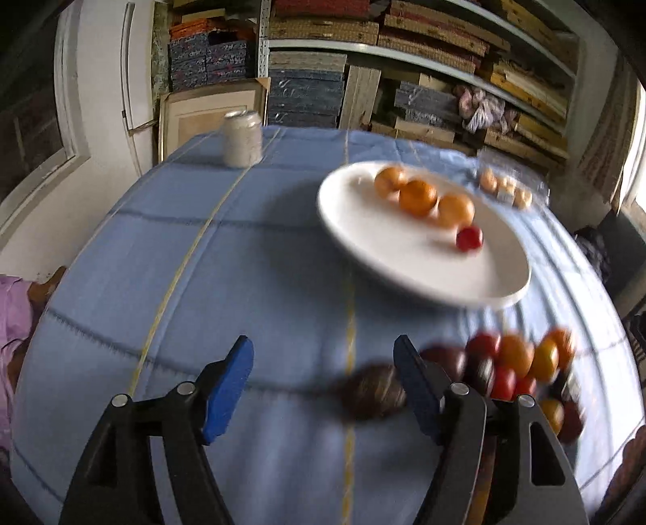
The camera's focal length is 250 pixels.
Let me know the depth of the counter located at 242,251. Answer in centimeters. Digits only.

23.0

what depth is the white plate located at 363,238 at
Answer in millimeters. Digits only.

248

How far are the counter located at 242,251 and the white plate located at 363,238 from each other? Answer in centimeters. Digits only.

12.1

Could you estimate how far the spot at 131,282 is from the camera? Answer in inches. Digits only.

7.3

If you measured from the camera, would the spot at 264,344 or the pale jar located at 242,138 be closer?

spot at 264,344

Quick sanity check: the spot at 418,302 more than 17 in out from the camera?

No

